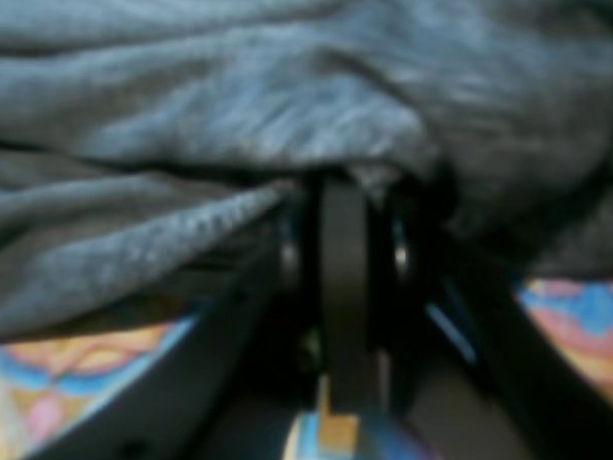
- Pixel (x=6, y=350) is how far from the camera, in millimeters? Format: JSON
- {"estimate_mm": 217}
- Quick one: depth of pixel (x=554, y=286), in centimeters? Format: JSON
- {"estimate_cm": 17.7}
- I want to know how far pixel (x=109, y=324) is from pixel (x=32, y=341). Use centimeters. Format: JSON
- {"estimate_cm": 3.4}
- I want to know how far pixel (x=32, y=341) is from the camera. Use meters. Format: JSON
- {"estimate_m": 0.213}
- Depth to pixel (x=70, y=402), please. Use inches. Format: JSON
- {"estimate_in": 8.1}
